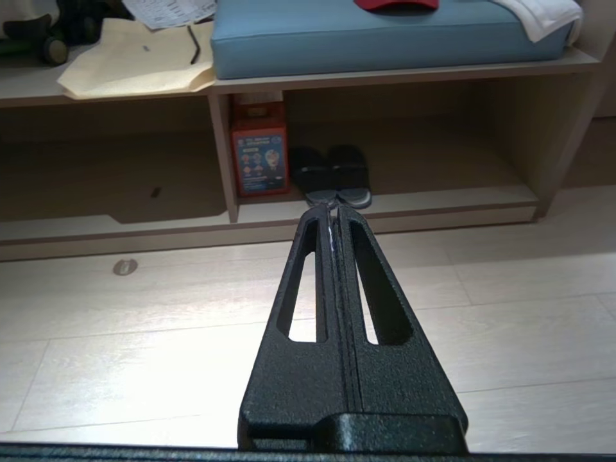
pixel (133, 134) or pixel (504, 341) in front: pixel (504, 341)
pixel (148, 79) camera range: 79.0 cm
camera range to pixel (256, 193): 110.2 cm
camera range to pixel (474, 55): 84.6 cm
pixel (425, 191) depth value: 112.9 cm
pixel (90, 34) camera range: 99.1 cm
d(pixel (474, 55), pixel (148, 79)): 64.5 cm
true distance pixel (90, 34) to pixel (133, 134): 40.2 cm
